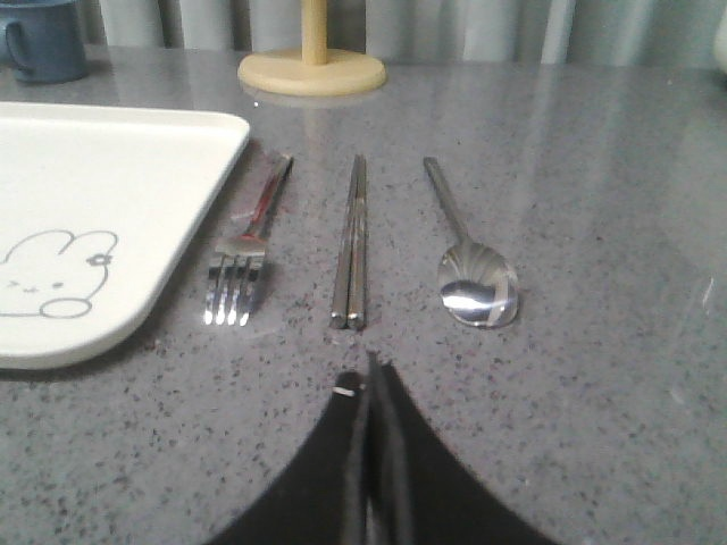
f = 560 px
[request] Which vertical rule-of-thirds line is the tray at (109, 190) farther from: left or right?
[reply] right
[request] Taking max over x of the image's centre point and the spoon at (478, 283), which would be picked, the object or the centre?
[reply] the object
